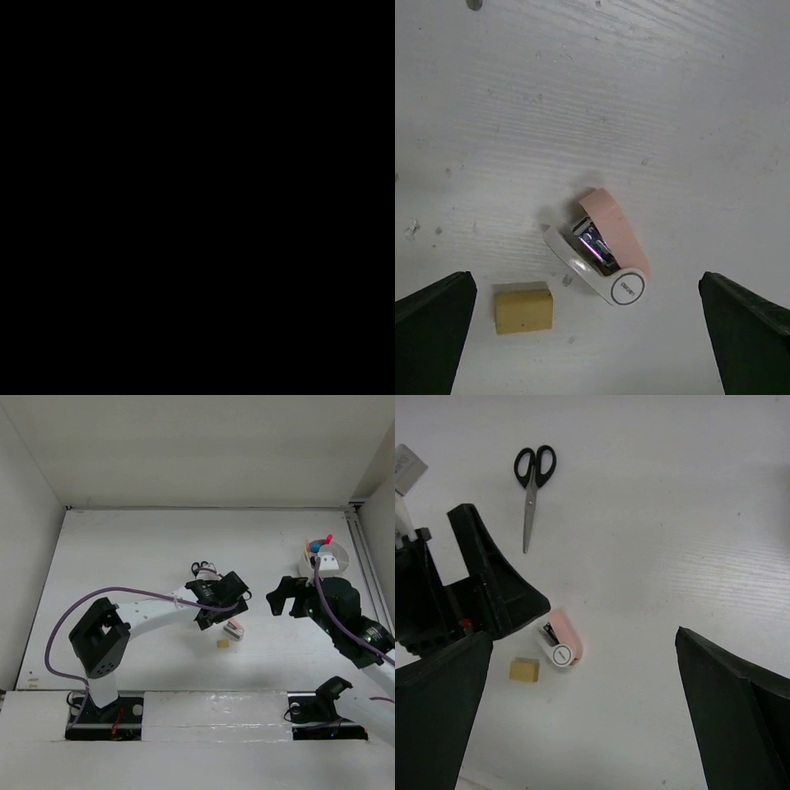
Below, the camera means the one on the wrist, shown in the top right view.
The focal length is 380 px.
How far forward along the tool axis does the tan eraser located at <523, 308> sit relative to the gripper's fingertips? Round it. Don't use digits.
Two centimetres.
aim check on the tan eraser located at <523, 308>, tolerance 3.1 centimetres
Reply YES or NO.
NO.
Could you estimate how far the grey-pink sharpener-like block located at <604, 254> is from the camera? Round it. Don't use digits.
Twenty-one centimetres.
